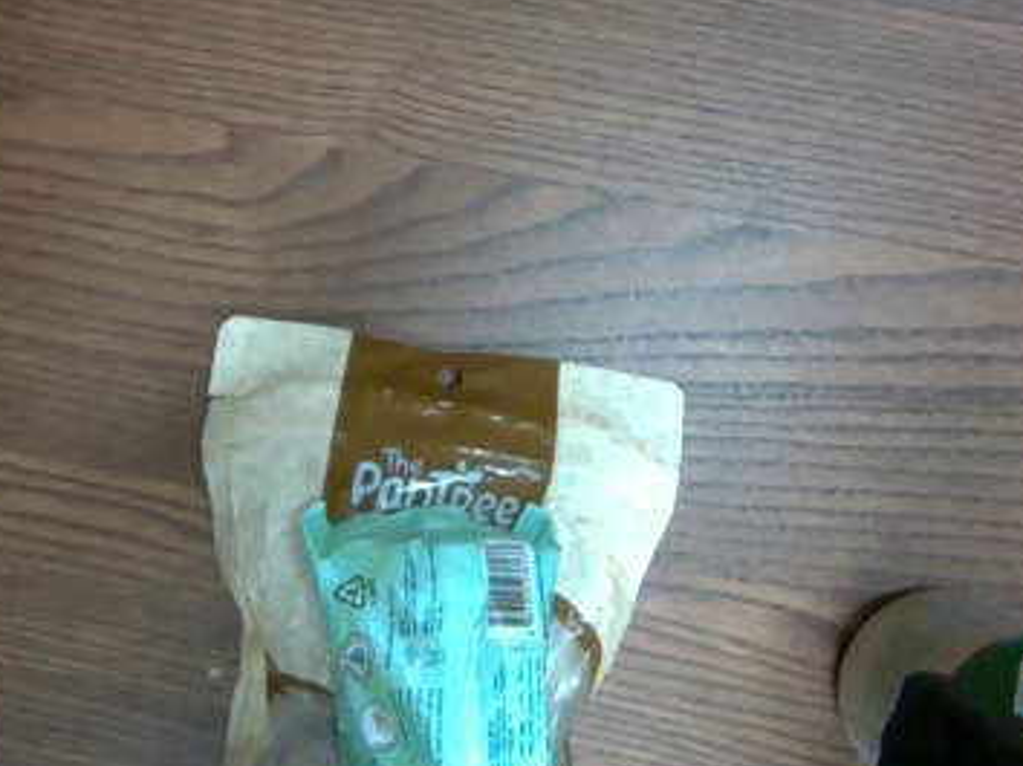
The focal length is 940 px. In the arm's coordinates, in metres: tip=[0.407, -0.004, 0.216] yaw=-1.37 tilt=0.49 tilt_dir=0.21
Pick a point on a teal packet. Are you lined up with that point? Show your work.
Teal packet: at (434, 582)
Spot straight below the gripper: (421, 521)
Error right in the picture ≈ 0.004 m
Error up in the picture ≈ -0.016 m
Picture right, in the arm's axes = (cos(yaw), sin(yaw)) = (cos(-1.37), sin(-1.37)) = (0.199, -0.980)
Picture up, in the arm's axes = (-sin(yaw), cos(yaw)) = (0.980, 0.199)
Move = error right * picture right + error up * picture up = 0.004 * (0.199, -0.980) + (-0.016) * (0.980, 0.199) = (-0.015, -0.007) m
Goal = tip + move = (0.407, -0.004) + (-0.015, -0.007) = (0.392, -0.011) m
Distance to move = sqrt((-0.015)^2 + (-0.007)^2) = 0.017 m
Lined up (within 0.02 m)? 0.017 < 0.02, so yes
